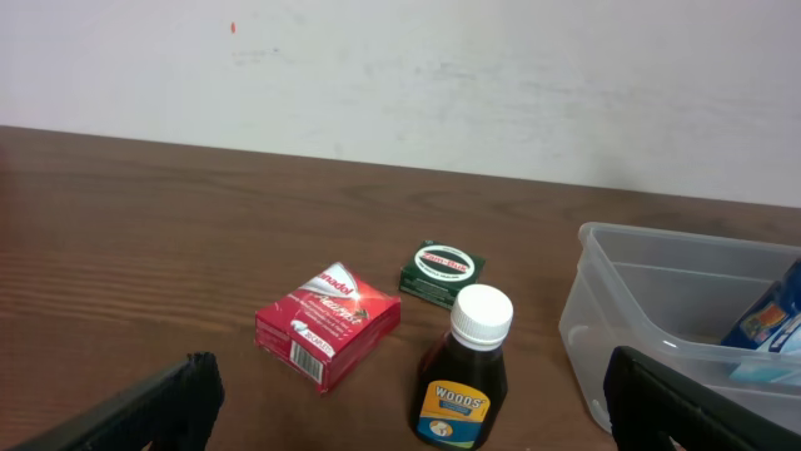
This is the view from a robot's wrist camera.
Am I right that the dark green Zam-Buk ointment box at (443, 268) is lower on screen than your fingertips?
No.
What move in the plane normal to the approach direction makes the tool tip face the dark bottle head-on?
It needs 3.1 cm to the right and 10.5 cm down.
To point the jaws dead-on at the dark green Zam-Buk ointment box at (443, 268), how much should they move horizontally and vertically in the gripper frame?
To line the gripper up with the dark green Zam-Buk ointment box at (443, 268) in its own frame, it should move 3.6 cm to the right and 12.6 cm down.
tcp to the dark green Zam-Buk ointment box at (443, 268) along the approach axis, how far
Estimated 24.6 cm.
